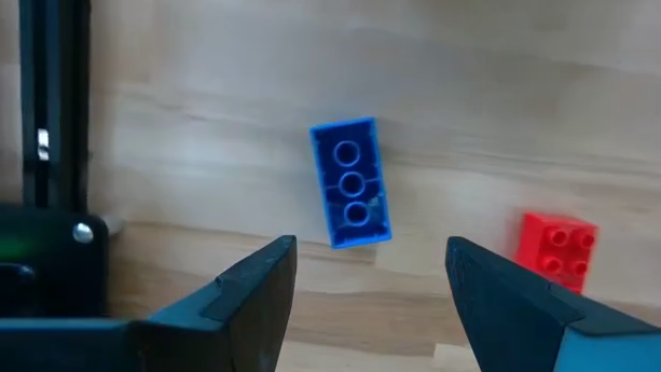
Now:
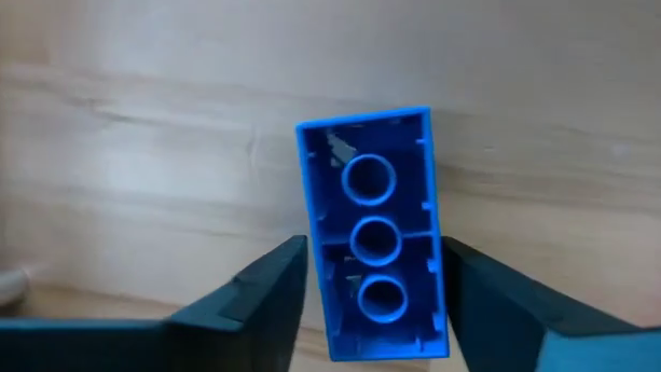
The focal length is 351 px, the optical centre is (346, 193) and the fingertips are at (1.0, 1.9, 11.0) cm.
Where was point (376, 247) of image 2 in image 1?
[352, 187]
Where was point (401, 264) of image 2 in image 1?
[365, 195]
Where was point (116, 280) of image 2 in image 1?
[189, 218]
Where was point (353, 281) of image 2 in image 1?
[341, 207]
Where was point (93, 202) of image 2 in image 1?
[174, 168]
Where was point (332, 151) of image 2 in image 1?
[328, 140]
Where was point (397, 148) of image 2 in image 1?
[360, 137]
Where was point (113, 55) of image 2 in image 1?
[195, 80]
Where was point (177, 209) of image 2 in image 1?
[232, 172]
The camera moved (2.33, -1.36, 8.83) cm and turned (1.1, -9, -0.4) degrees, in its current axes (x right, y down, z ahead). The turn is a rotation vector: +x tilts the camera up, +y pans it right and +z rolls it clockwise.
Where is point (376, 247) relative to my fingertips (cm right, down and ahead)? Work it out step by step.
In image 1: (352, 187)
Lens distortion: small
Without the rotation = (352, 187) rotated by (-1.1, 9, 0.4) degrees = (408, 194)
Parallax in y = 194 - 247 = -53 px
Pixels from centre = 194 - 193 = 1 px
Depth = (focal length · move down - pixels from centre · move ahead) / parallax = (351 · (-1.36) - 1 · 8.83) / (-53) = (-477.36 - 8.83) / (-53) = -486.19 / (-53) = 9.2 cm
Right of the camera = (x - centre x) · depth / focal length = (376 - 346) · 9.2 / 351 = 0.8 cm
Down from the camera = (y - centre y) · depth / focal length = (247 - 193) · 9.2 / 351 = 1.4 cm
Offset = (right, down, depth) - fingertips = (0.8, 1.4, 9.2) - (1.0, 1.9, 11.0) = (-0.2, -0.5, -1.8) cm
Between the fingers? maybe
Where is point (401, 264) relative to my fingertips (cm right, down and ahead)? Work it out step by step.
In image 1: (365, 195)
Lens distortion: small
Without the rotation = (365, 195) rotated by (-1.1, 9, 0.4) degrees = (421, 202)
Parallax in y = 202 - 264 = -62 px
Pixels from centre = 202 - 193 = 9 px
Depth = (focal length · move down - pixels from centre · move ahead) / parallax = (351 · (-1.36) - 9 · 8.83) / (-62) = (-477.36 - 79.47) / (-62) = -556.83 / (-62) = 9.0 cm
Right of the camera = (x - centre x) · depth / focal length = (401 - 346) · 9.0 / 351 = 1.4 cm
Down from the camera = (y - centre y) · depth / focal length = (264 - 193) · 9.0 / 351 = 1.8 cm
Offset = (right, down, depth) - fingertips = (1.4, 1.8, 9.0) - (1.0, 1.9, 11.0) = (0.4, -0.1, -2.0) cm
Between the fingers? yes
